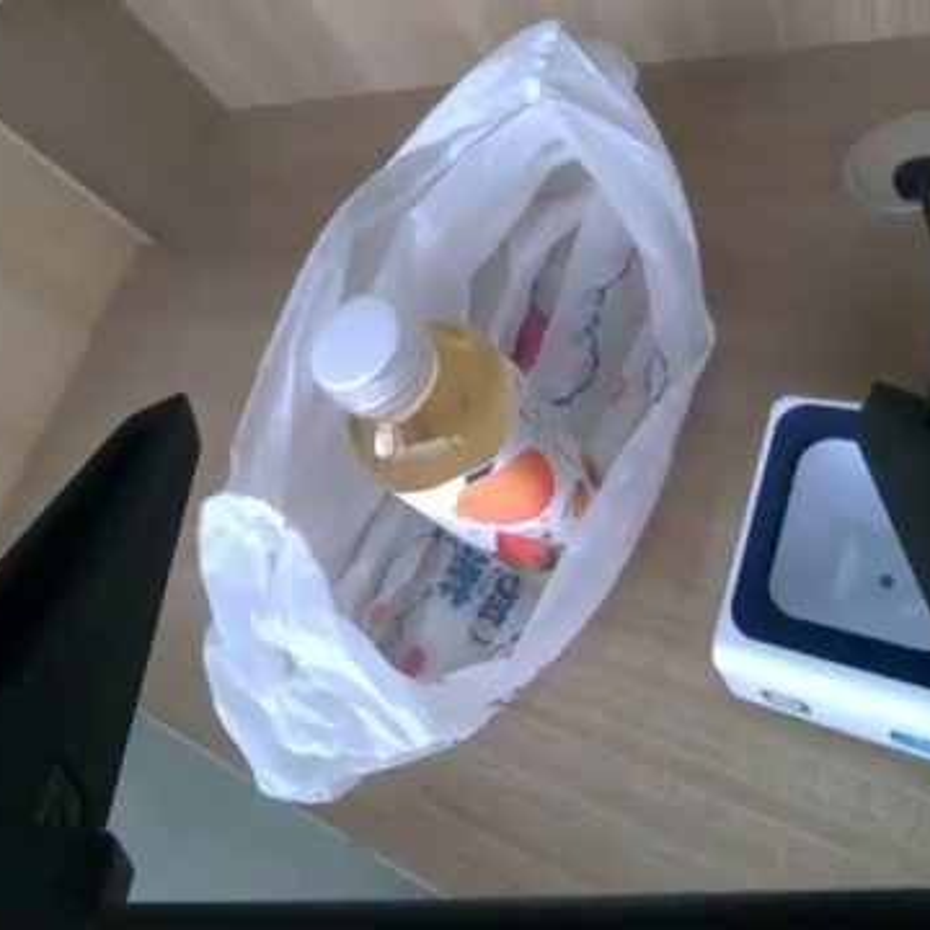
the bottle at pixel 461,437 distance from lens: 11.6 inches.
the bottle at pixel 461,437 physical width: 2.5 inches.
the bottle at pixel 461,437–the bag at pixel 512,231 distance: 9.0 inches.
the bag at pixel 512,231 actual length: 14.5 inches.
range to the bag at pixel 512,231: 19.1 inches.
